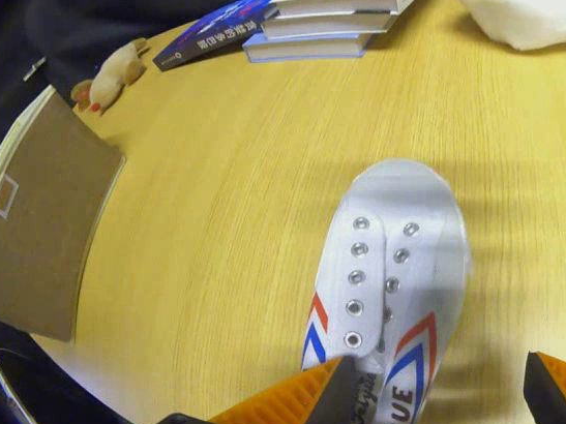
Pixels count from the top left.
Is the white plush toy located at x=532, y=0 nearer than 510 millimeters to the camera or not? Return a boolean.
True
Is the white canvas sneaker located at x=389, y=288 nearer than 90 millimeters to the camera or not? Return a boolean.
False
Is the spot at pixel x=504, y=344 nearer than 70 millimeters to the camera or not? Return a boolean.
False
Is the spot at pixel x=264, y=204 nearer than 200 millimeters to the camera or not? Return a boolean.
False
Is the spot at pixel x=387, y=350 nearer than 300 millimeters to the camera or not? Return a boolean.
True
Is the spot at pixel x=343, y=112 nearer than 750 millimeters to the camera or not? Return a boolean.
True
